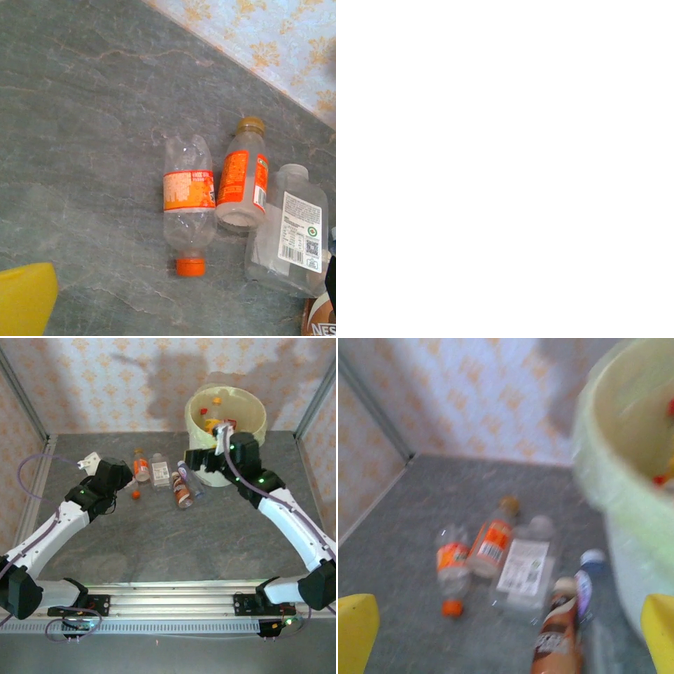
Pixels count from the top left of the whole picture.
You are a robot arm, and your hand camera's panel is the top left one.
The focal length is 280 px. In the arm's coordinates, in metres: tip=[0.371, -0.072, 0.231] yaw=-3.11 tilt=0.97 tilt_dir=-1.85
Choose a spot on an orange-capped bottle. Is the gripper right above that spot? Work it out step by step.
Orange-capped bottle: at (189, 201)
Going straight down, the gripper lands at: (106, 291)
Error right in the image ≈ 0.068 m
Error up in the image ≈ 0.086 m
Image right, in the arm's axes = (cos(yaw), sin(yaw)) = (cos(-3.11), sin(-3.11)) = (-1.000, -0.032)
Image up, in the arm's axes = (-sin(yaw), cos(yaw)) = (0.032, -1.000)
Move = error right × image right + error up × image up = 0.068 × (-1.000, -0.032) + 0.086 × (0.032, -1.000) = (-0.065, -0.088) m
Target = tip + move = (0.371, -0.072) + (-0.065, -0.088) = (0.306, -0.160) m
Length of the move = √((-0.065)² + (-0.088)²) = 0.109 m
Lined up (within 0.02 m)? 0.109 ≥ 0.02, so no
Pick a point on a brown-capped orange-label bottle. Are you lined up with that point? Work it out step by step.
Brown-capped orange-label bottle: at (243, 177)
Going straight down, the gripper lands at: (106, 291)
Error right in the image ≈ 0.132 m
Error up in the image ≈ 0.120 m
Image right, in the arm's axes = (cos(yaw), sin(yaw)) = (cos(-3.11), sin(-3.11)) = (-1.000, -0.032)
Image up, in the arm's axes = (-sin(yaw), cos(yaw)) = (0.032, -1.000)
Move = error right × image right + error up × image up = 0.132 × (-1.000, -0.032) + 0.120 × (0.032, -1.000) = (-0.128, -0.124) m
Target = tip + move = (0.371, -0.072) + (-0.128, -0.124) = (0.243, -0.196) m
Length of the move = √((-0.128)² + (-0.124)²) = 0.178 m
Lined up (within 0.02 m)? 0.178 ≥ 0.02, so no
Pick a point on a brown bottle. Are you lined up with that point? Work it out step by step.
Brown bottle: at (318, 320)
Going straight down, the gripper lands at: (106, 291)
Error right in the image ≈ 0.226 m
Error up in the image ≈ -0.030 m
Image right, in the arm's axes = (cos(yaw), sin(yaw)) = (cos(-3.11), sin(-3.11)) = (-1.000, -0.032)
Image up, in the arm's axes = (-sin(yaw), cos(yaw)) = (0.032, -1.000)
Move = error right × image right + error up × image up = 0.226 × (-1.000, -0.032) + (-0.030) × (0.032, -1.000) = (-0.227, 0.023) m
Target = tip + move = (0.371, -0.072) + (-0.227, 0.023) = (0.144, -0.049) m
Length of the move = √((-0.227)² + 0.023²) = 0.228 m
Lined up (within 0.02 m)? 0.228 ≥ 0.02, so no
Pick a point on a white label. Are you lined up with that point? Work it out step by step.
White label: at (290, 231)
Going straight down, the gripper lands at: (106, 291)
Error right in the image ≈ 0.194 m
Error up in the image ≈ 0.063 m
Image right, in the arm's axes = (cos(yaw), sin(yaw)) = (cos(-3.11), sin(-3.11)) = (-1.000, -0.032)
Image up, in the arm's axes = (-sin(yaw), cos(yaw)) = (0.032, -1.000)
Move = error right × image right + error up × image up = 0.194 × (-1.000, -0.032) + 0.063 × (0.032, -1.000) = (-0.192, -0.069) m
Target = tip + move = (0.371, -0.072) + (-0.192, -0.069) = (0.179, -0.141) m
Length of the move = √((-0.192)² + (-0.069)²) = 0.204 m
Lined up (within 0.02 m)? 0.204 ≥ 0.02, so no
